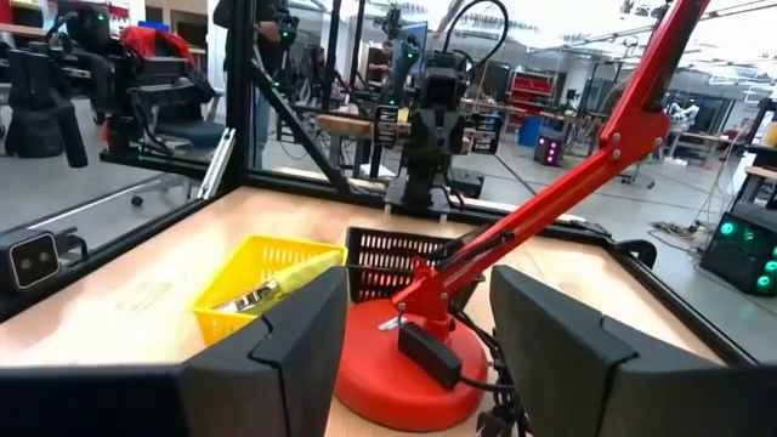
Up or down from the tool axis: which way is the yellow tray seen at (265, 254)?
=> Down.
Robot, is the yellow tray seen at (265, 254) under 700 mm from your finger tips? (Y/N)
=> Y.
